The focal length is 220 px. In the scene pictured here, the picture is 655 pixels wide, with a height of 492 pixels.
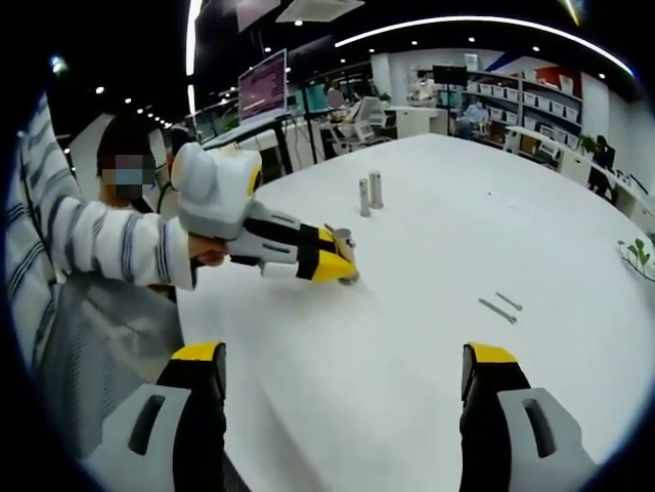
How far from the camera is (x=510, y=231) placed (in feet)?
0.91

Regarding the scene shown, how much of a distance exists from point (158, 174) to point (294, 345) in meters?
5.02

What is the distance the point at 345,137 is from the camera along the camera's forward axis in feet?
7.47

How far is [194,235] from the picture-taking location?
16.6 centimetres

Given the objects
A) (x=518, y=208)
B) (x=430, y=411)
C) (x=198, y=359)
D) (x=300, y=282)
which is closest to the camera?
(x=198, y=359)

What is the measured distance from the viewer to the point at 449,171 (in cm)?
48.6

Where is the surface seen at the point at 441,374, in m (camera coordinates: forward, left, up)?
(0.150, -0.090, -0.106)

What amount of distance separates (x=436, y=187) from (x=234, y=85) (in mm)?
5779

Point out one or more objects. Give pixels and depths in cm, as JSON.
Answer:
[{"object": "metal pins", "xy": [376, 192], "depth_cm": 35.8}]

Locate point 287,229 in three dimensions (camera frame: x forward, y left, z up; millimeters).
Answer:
(226, 54, 23)

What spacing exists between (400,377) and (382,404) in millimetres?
28

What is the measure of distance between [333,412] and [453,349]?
12.0 centimetres

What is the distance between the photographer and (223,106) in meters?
3.87

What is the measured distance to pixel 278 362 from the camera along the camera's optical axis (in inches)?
7.16

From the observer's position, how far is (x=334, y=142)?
7.943 ft

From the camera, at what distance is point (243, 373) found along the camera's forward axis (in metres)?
0.17

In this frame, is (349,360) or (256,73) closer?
(349,360)

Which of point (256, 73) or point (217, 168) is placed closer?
point (217, 168)
